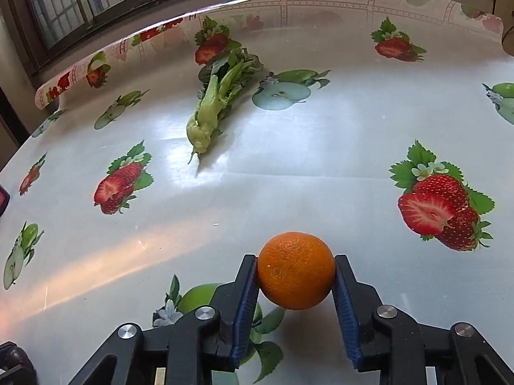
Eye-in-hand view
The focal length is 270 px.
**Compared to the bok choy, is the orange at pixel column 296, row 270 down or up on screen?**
Down.

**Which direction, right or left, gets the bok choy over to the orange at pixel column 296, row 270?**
Right.

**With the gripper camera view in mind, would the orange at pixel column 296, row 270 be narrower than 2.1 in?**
Yep.

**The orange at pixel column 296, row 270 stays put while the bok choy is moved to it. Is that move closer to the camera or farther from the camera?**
Closer.

